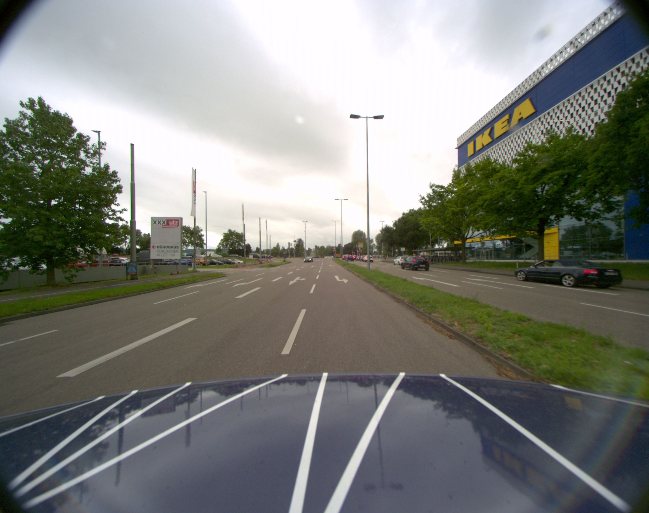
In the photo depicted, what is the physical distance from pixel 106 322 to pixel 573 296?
54.9ft

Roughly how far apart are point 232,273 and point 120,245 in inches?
436

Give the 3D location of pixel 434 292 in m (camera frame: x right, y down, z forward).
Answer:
(4.05, 1.26, 8.47)

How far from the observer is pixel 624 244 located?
2738 cm

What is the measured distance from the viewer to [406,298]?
7.40m

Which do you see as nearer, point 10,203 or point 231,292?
point 231,292

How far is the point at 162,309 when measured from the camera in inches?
321

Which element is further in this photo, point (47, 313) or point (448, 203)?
point (448, 203)

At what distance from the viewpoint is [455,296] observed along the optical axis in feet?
27.8

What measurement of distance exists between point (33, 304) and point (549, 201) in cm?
3080

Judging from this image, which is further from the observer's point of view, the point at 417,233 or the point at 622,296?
the point at 417,233

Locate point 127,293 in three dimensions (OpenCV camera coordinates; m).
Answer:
(-9.61, 1.67, 11.02)

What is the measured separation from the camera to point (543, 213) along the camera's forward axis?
21670mm

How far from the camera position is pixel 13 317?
694 centimetres

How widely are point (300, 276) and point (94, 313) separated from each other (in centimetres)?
1263

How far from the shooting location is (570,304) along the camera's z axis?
293 inches

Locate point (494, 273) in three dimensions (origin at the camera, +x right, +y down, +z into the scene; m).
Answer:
(15.24, 1.27, 20.58)

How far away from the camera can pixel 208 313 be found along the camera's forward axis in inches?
284

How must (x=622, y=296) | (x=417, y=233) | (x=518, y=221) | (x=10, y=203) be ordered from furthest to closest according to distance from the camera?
1. (x=417, y=233)
2. (x=518, y=221)
3. (x=10, y=203)
4. (x=622, y=296)

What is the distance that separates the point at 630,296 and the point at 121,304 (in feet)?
68.7

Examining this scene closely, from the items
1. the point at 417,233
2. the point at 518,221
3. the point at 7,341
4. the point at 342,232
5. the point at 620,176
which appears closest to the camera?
the point at 7,341

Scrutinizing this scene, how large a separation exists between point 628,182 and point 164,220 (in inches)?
1367

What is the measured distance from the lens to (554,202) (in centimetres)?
1851
